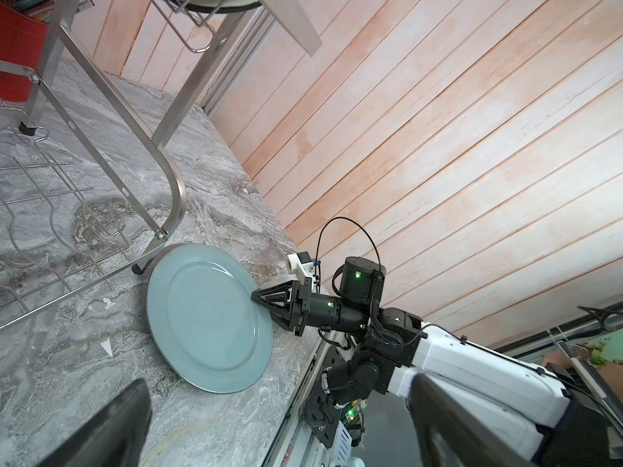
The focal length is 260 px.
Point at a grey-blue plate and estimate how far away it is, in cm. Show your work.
Location: (212, 333)
Edge pixels: (177, 247), (239, 391)
Size in pixels = √((239 - 177)² + (391 - 247)²) = 157 px
True size ≈ 21.7 cm
Depth = focal length × true size / size in pixels = 260 × 21.7 / 157 = 35.9 cm
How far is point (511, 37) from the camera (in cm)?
56.0
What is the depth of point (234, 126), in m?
0.85
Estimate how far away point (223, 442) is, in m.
0.32
